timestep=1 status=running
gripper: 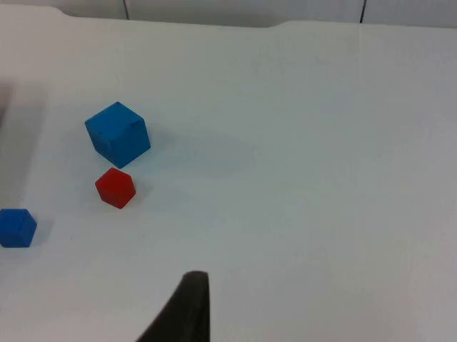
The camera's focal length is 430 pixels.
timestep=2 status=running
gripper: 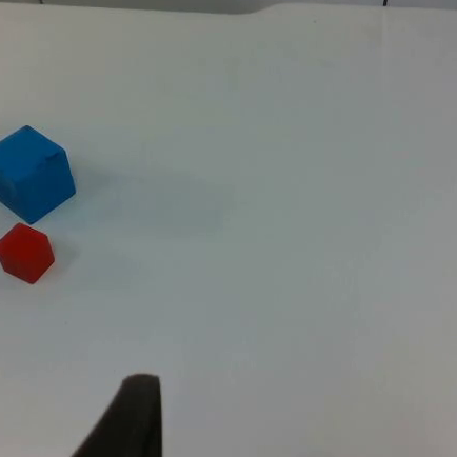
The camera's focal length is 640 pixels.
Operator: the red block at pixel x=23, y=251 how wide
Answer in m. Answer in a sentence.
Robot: The red block at pixel x=23, y=251 is roughly 0.041 metres across.
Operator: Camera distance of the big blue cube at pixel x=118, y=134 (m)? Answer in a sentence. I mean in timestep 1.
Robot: Measured from the camera, the big blue cube at pixel x=118, y=134 is 0.489 metres away.
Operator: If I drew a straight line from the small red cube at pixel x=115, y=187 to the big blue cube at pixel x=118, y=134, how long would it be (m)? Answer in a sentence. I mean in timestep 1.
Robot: Going straight from the small red cube at pixel x=115, y=187 to the big blue cube at pixel x=118, y=134 covers 0.062 metres.
